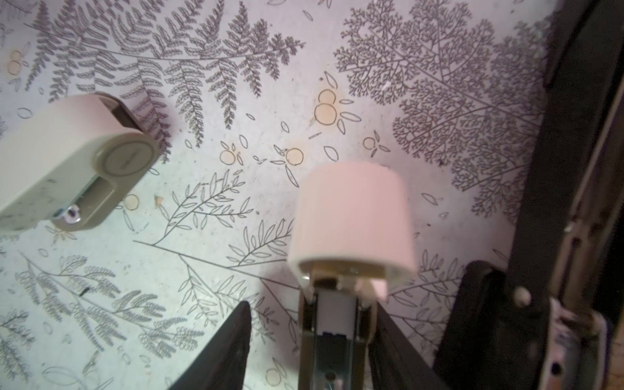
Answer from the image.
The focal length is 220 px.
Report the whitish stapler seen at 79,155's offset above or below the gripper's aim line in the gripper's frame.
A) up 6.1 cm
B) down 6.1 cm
A
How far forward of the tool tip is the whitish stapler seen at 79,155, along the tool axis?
2.0 cm
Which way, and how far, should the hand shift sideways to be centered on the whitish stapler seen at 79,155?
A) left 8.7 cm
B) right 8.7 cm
A
